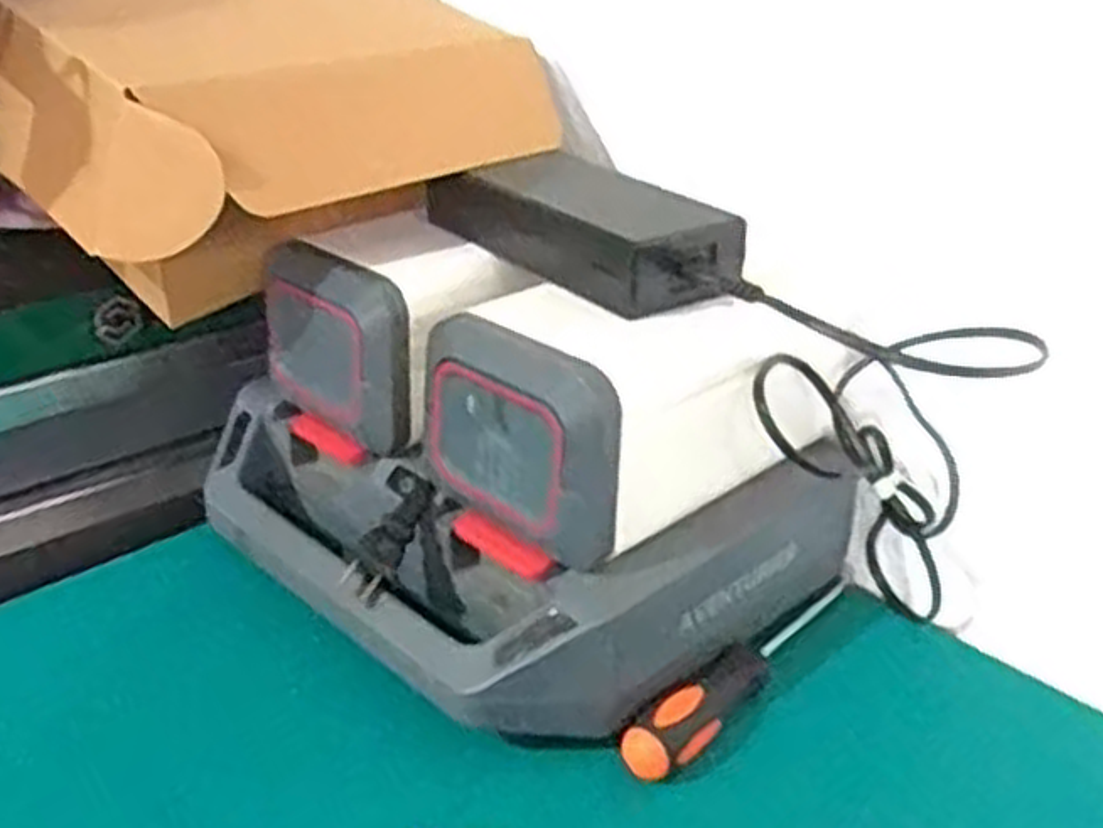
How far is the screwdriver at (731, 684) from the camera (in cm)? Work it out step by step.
Edge pixels: (619, 757), (844, 589)
Real size across the view ~ 13.2 cm
Apparent size = sqrt((844 - 619)**2 + (757 - 589)**2) = 281 px
Focal length ~ 1160 px
Distance = focal length * real size / apparent size = 1160 * 13.2 / 281 = 54.5 cm
